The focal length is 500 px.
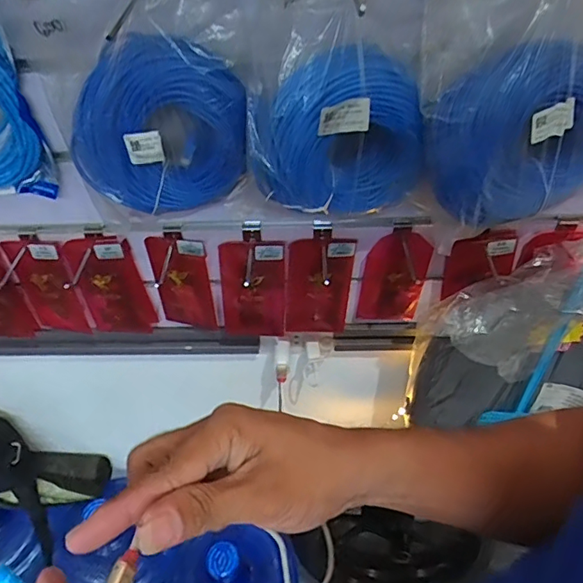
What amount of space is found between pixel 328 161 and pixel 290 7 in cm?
13.7

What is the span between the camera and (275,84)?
43.7 cm

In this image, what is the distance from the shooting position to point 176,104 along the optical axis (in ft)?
1.551

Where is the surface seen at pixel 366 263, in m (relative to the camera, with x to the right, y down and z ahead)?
(0.100, -0.037, 0.668)

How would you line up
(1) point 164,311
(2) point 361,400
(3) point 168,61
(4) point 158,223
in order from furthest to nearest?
(2) point 361,400 > (1) point 164,311 > (4) point 158,223 > (3) point 168,61

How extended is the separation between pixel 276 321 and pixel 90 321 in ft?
0.908

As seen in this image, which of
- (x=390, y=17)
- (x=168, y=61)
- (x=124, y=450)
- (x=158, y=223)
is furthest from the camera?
(x=124, y=450)

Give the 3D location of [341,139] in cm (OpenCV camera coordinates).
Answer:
(4.8, -14.4, 47.5)

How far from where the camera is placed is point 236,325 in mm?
727

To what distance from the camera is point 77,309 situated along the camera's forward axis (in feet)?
2.374

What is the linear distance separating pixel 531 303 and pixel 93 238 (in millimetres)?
551

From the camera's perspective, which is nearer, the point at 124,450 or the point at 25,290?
the point at 25,290

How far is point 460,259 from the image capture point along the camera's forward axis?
655mm

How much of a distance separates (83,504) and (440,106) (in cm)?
100.6

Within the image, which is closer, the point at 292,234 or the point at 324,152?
the point at 324,152

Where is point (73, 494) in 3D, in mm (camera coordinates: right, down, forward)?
(-442, 411, 1010)

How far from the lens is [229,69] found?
0.454 m

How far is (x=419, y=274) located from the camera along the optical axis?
0.720m

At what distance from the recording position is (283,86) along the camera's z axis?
0.439 metres

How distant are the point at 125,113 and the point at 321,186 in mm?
199

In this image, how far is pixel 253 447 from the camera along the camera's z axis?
0.263 metres

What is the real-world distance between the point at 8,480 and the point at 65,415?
154 mm

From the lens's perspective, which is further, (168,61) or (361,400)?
(361,400)
